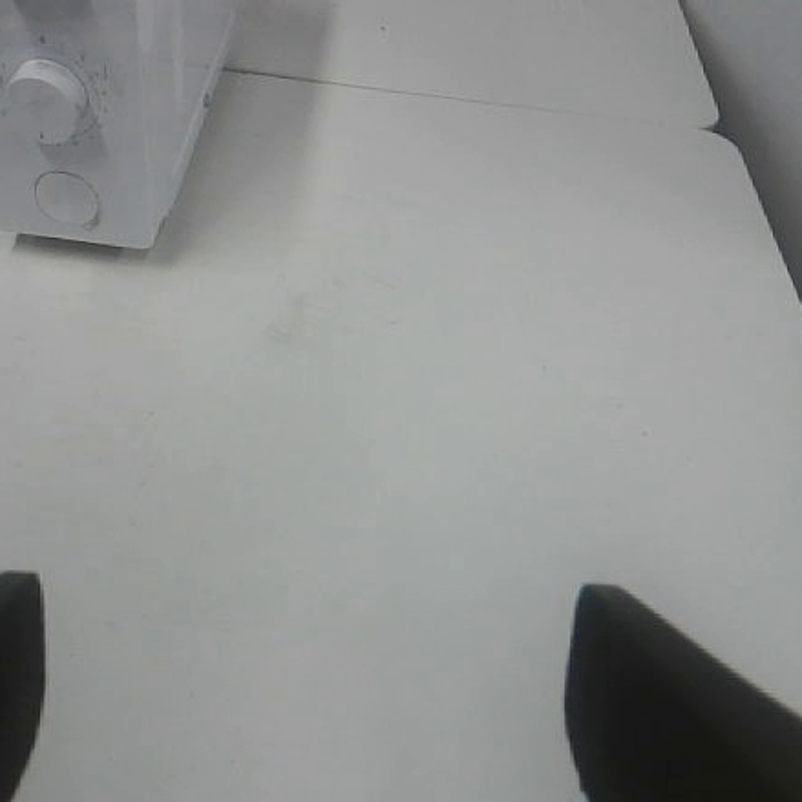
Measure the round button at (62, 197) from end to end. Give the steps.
Real size ≈ 3.3 cm
Edges: (36, 194), (97, 202)
Size in pixels = √((97 - 36)² + (202 - 194)²) = 62 px
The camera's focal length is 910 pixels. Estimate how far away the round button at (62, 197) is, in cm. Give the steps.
Depth = focal length · real size / size in pixels = 910 · 3.3 / 62 = 48.4 cm
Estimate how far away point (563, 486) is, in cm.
43.9
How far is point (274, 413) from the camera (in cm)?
45.8
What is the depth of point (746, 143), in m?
0.707
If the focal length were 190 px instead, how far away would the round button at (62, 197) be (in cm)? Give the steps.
Depth = focal length · real size / size in pixels = 190 · 3.3 / 62 = 10.1 cm
